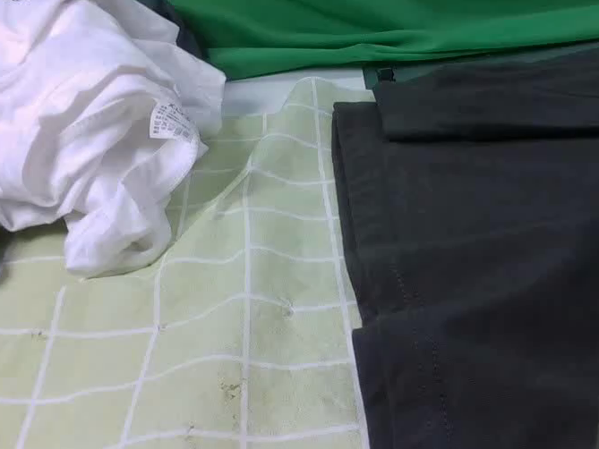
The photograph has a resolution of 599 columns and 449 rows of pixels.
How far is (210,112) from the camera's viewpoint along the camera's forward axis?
21.06 inches

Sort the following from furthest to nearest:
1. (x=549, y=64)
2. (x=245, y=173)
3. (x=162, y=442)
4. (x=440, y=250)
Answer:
(x=549, y=64) → (x=245, y=173) → (x=440, y=250) → (x=162, y=442)

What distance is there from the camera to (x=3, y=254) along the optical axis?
0.460 m

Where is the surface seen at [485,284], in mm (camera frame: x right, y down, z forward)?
(88, 29, 378)

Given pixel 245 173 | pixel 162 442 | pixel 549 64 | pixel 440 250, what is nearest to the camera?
pixel 162 442

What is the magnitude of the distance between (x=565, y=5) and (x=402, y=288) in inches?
13.68

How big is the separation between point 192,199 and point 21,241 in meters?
0.098

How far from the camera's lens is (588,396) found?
0.314m

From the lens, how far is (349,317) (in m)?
0.376

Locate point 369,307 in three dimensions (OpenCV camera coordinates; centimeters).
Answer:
(3.3, 3.9, 37.9)

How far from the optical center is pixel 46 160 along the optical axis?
17.53 inches

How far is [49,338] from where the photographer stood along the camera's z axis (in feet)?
1.264

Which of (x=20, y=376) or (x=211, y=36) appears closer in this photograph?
(x=20, y=376)

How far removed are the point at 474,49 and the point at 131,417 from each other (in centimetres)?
40.6

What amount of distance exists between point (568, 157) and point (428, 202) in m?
0.091

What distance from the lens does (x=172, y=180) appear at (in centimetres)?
46.1

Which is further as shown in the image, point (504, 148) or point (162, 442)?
point (504, 148)

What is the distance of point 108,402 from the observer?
0.346 m

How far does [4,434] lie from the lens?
0.339 metres

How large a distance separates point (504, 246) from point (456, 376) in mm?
93

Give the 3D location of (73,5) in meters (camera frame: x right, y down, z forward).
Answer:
(-0.135, -0.131, 0.498)

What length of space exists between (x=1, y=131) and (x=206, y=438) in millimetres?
229

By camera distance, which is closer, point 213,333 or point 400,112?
point 213,333
